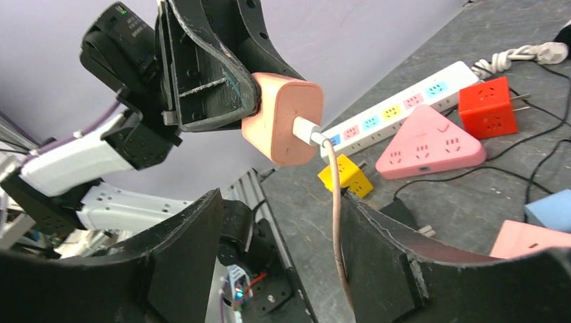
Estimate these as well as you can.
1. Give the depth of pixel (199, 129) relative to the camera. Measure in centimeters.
20.1 cm.
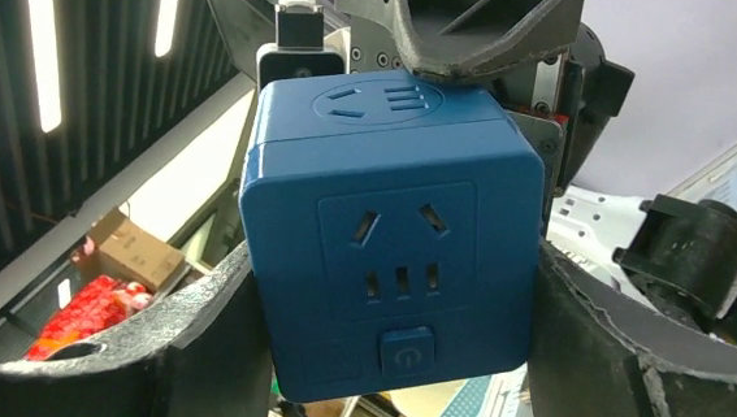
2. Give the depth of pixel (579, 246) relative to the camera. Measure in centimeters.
45.1 cm.
